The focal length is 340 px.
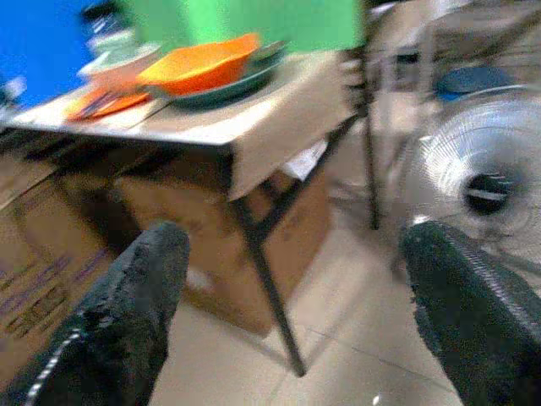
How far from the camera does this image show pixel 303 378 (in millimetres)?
795

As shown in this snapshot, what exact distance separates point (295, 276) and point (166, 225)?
88.0cm

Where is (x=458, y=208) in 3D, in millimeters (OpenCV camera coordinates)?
(408, 18, 734)

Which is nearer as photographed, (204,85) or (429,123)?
(204,85)

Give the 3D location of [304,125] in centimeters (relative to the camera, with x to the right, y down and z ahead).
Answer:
(5.1, -11.0, 50.4)

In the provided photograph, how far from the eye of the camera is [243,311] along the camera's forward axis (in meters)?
0.847

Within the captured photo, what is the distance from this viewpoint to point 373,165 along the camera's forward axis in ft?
3.079

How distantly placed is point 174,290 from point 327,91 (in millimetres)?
500

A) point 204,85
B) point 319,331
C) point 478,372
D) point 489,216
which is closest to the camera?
point 478,372

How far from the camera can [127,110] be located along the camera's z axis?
1.803 ft

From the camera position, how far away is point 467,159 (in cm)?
73.1

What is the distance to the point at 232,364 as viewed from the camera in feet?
2.782

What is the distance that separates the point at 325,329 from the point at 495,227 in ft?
1.476

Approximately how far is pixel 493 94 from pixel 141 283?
84.1 centimetres

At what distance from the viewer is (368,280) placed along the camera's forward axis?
0.930m

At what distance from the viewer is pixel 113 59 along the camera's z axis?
1.903 feet

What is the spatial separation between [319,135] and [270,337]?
0.566m

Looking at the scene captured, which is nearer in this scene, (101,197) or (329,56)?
(329,56)

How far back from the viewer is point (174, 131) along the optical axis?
0.423 m

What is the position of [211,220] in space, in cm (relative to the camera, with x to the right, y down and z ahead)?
(-11.2, 3.9, 65.8)

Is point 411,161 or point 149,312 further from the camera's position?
point 411,161

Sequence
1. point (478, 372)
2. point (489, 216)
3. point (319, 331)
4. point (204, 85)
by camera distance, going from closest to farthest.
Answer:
point (478, 372) < point (204, 85) < point (489, 216) < point (319, 331)

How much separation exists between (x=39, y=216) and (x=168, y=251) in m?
0.923
